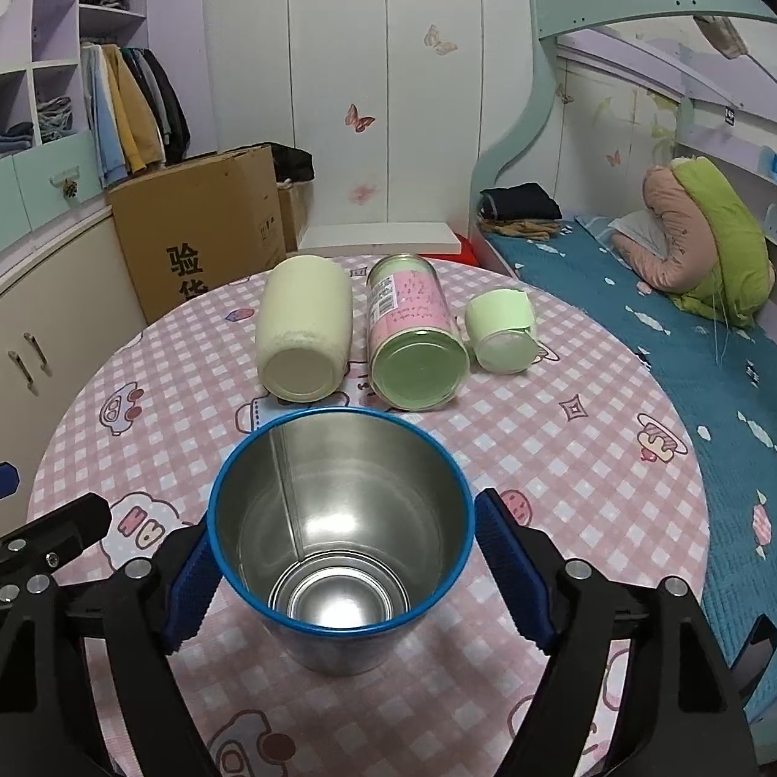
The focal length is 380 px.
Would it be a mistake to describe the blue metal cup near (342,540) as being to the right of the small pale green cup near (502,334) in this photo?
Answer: Yes
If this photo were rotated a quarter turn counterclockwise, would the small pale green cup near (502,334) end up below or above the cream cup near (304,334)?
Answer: Above
